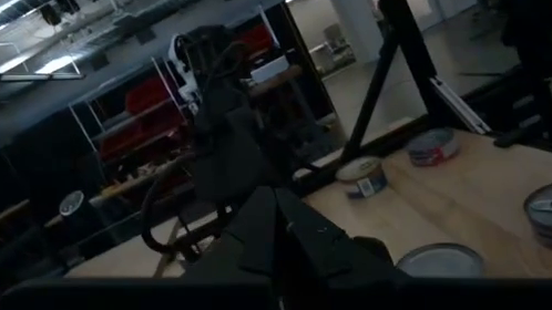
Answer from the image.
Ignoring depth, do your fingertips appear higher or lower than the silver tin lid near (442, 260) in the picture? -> Higher
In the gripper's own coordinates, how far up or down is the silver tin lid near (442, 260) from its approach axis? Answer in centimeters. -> Down by 17.9 centimeters
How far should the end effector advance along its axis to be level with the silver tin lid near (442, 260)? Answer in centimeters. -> Approximately 20.3 centimeters
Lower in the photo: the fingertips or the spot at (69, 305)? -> The spot at (69, 305)
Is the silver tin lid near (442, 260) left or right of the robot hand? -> Right
